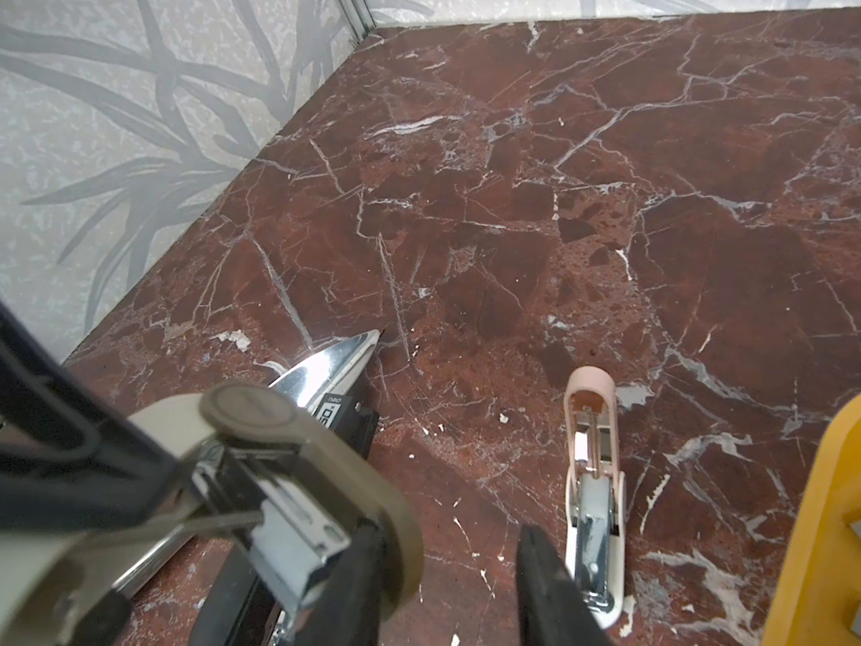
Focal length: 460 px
Query: Rotate the picture 270 degrees clockwise. Does the beige lid near x=332, y=460 end up below or above the small pink stapler near x=591, y=509?
Result: Below.
Query: If a background remover erased everything farther away than the nearer of the small pink stapler near x=591, y=509 and the metal magazine near x=297, y=539, would the small pink stapler near x=591, y=509 be erased?
Result: Yes.
Query: Packing a shelf left to right in the order shown in the photo, does the small pink stapler near x=591, y=509 go in before or after the metal magazine near x=297, y=539?
Result: After.
Query: If depth keying removed only the more distant of the beige lid near x=332, y=460 and the small pink stapler near x=591, y=509, would the small pink stapler near x=591, y=509 stay in the picture?
Result: No.
